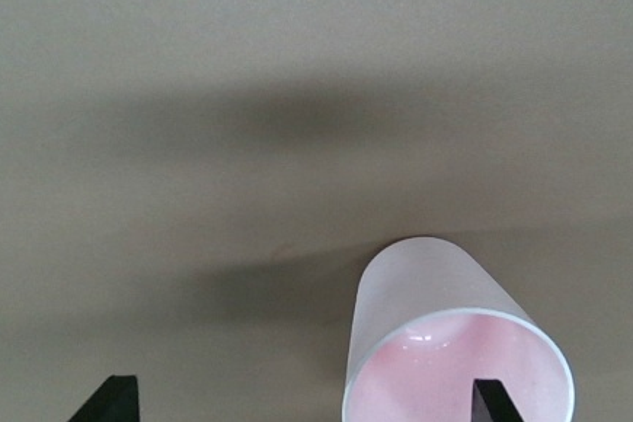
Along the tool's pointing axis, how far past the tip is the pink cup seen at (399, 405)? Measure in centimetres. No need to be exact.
7 cm
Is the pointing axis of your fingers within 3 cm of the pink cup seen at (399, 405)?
no
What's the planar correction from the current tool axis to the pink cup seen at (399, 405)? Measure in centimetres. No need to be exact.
3 cm to the right; 4 cm down
